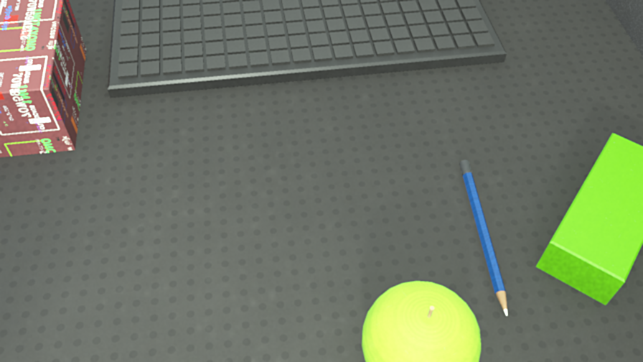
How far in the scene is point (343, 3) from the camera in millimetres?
610

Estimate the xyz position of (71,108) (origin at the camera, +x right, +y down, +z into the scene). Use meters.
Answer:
(-0.203, -0.059, 0.510)

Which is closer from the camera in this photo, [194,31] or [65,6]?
[65,6]

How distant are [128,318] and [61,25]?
0.814 feet

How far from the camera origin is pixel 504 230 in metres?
0.47

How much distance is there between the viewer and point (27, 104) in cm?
46.3

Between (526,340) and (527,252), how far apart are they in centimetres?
7.0

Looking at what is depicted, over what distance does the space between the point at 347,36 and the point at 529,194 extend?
0.22 metres

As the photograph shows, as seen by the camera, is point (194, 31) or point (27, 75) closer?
point (27, 75)

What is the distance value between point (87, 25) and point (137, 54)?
0.290 ft

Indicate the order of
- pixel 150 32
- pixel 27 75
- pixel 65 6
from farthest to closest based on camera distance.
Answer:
pixel 150 32 → pixel 65 6 → pixel 27 75

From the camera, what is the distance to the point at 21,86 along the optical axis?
1.494 feet

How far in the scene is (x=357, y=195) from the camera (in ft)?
1.60

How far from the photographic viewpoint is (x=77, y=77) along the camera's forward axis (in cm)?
54.1

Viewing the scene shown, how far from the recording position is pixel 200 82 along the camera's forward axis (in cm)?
54.6

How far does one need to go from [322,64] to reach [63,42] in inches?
8.52

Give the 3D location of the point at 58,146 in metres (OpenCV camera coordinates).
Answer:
(-0.211, -0.027, 0.502)

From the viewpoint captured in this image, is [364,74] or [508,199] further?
[364,74]

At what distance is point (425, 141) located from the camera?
0.52 meters

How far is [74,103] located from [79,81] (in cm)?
3.3

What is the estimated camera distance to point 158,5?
60.1cm

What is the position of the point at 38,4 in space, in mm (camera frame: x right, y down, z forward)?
(-232, -145, 514)

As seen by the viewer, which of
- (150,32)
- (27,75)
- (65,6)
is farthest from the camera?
(150,32)
